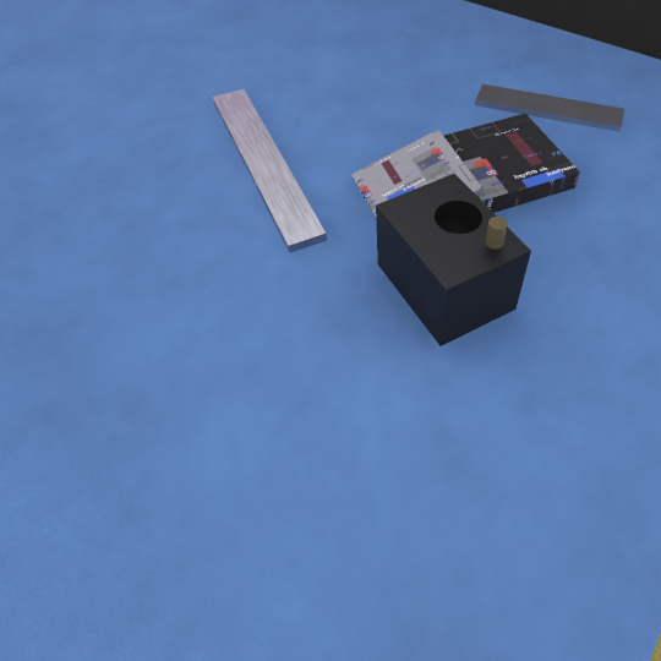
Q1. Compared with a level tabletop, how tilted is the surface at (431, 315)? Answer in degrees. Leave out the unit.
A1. 90

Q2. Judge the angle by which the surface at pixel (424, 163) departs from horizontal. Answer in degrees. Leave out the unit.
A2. 15

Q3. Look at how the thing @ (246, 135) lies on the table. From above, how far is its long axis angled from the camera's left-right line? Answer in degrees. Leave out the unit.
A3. 68

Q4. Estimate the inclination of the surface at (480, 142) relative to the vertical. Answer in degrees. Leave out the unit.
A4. 90

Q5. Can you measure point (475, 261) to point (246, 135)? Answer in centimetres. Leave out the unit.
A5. 25.7

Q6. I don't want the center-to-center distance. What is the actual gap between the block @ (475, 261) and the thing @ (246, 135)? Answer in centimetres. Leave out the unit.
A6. 4.4

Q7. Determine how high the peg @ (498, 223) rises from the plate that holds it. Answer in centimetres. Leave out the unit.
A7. 1.6

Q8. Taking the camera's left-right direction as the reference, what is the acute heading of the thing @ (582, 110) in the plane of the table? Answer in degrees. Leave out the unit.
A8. 22

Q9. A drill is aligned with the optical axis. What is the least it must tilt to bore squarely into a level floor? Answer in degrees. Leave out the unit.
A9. 36

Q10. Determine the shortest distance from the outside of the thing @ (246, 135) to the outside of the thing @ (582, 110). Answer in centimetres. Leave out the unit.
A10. 17.9

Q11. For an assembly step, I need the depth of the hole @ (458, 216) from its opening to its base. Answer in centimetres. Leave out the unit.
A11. 1.6

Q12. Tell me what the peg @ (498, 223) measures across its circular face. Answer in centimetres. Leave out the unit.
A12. 1.1

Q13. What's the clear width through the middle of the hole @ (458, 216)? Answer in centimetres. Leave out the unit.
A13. 3.0

